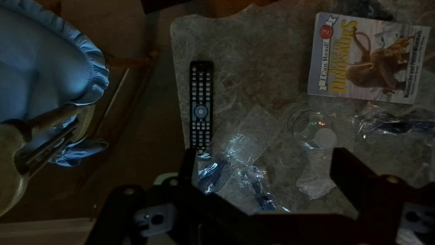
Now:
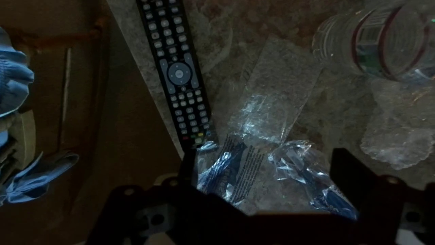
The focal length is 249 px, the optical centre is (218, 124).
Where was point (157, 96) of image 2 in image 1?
[184, 119]
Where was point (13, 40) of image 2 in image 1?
[105, 61]
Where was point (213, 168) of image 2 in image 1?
[203, 171]
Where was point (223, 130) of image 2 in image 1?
[216, 149]
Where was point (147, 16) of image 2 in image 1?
[193, 78]
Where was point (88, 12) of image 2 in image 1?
[145, 43]
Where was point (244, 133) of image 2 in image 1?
[228, 154]
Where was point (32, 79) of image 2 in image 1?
[106, 86]
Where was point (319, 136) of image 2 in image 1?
[273, 170]
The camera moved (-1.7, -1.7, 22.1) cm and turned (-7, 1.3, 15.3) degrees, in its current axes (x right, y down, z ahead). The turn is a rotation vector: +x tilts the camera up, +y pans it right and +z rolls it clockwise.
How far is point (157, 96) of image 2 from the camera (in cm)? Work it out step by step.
Same point in image 1: (184, 119)
Lens distortion: small
Corrected for the turn = (184, 119) rotated by (7, -1.3, -15.3) degrees = (174, 99)
Shift in x = 174 - 157 = 17 px
Pixels from centre = 174 - 218 = -44 px
Depth = (focal length * move right - pixels from centre * move ahead) / shift = (249 * (-1.7) - (-44) * 22.1) / 17 = (-423.3 - (-972.4)) / 17 = 549.1 / 17 = 32.3 cm
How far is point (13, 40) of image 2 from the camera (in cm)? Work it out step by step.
Same point in image 1: (105, 61)
Lens distortion: small
Corrected for the turn = (105, 61) rotated by (7, -1.3, -15.3) degrees = (77, 62)
Shift in x = 77 - 13 = 64 px
Pixels from centre = 77 - 218 = -141 px
Depth = (focal length * move right - pixels from centre * move ahead) / shift = (249 * (-1.7) - (-141) * 22.1) / 64 = (-423.3 - (-3116.1)) / 64 = 2692.8 / 64 = 42.1 cm
